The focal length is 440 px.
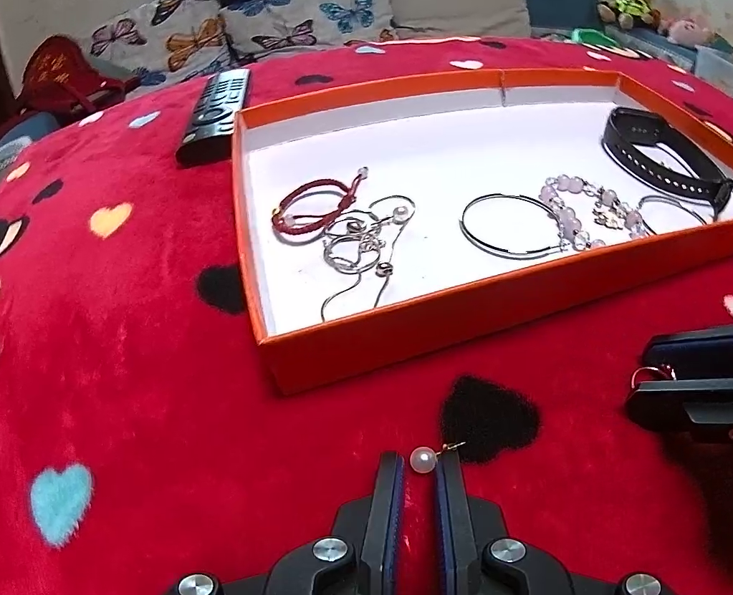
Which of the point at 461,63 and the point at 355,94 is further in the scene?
the point at 461,63

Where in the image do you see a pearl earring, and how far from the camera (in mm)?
[424,460], 122 mm

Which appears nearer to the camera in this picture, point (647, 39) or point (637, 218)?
point (637, 218)

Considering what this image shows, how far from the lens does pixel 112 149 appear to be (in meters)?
0.31

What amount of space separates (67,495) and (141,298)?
0.09m

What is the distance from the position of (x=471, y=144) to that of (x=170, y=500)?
0.777ft

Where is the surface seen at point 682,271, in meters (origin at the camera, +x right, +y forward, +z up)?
(0.146, 0.168, 0.017)

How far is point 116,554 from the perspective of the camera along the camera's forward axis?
0.10 meters

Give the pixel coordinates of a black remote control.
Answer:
[214,114]

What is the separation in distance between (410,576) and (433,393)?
0.194 feet

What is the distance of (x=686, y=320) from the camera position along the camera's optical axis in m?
0.15

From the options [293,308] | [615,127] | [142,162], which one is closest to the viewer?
[293,308]

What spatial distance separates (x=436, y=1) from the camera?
142.6cm

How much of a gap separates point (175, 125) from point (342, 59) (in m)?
0.18

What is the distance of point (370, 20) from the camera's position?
1407mm

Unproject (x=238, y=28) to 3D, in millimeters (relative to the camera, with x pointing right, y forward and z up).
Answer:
(-485, 1336, 980)

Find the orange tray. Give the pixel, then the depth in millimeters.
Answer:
(514, 296), 139 millimeters

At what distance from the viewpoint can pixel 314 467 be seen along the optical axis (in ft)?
0.41

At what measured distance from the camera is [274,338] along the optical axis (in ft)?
0.40

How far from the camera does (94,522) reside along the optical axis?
11.1cm
